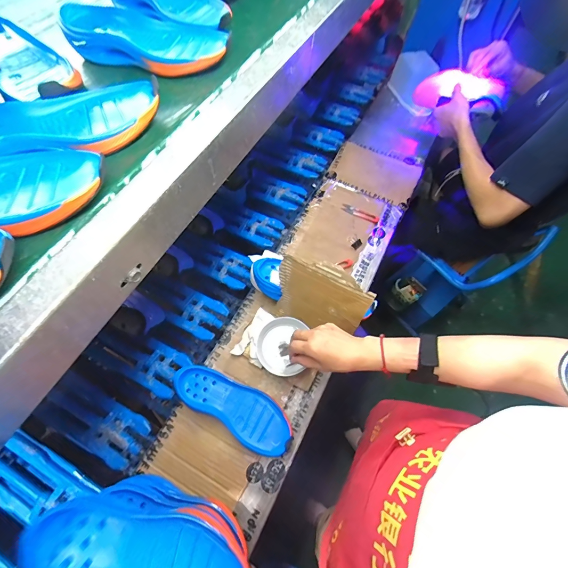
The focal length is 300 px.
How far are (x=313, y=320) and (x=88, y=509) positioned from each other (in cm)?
41.9

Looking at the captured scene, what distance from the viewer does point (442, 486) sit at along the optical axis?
0.256 metres

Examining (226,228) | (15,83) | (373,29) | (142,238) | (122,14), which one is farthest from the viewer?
(373,29)

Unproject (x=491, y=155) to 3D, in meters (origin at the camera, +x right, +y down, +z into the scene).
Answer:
(0.654, -0.405, 0.941)

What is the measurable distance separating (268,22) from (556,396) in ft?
2.203

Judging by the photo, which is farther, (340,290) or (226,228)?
(226,228)

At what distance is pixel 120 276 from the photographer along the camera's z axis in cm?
32.1

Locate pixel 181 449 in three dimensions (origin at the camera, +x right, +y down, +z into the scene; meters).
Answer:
(-0.186, 0.300, 0.542)

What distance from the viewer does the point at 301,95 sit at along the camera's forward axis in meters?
0.971

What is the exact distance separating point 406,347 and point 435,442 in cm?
12.6

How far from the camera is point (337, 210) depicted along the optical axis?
79.9cm

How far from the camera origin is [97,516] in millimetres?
336

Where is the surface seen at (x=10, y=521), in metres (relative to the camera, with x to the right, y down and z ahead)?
(-0.490, 0.426, 0.536)

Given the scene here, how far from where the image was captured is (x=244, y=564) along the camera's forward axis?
1.055 feet

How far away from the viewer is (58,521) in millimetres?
322

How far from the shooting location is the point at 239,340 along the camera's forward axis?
0.614m

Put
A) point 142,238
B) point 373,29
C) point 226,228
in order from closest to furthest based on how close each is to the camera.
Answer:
point 142,238, point 226,228, point 373,29

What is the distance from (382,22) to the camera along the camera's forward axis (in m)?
1.165

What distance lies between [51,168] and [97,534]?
0.396 meters

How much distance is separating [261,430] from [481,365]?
0.371 m

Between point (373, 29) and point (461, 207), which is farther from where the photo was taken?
point (373, 29)

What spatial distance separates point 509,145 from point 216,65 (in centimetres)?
88.3

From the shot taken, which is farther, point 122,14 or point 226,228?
point 226,228
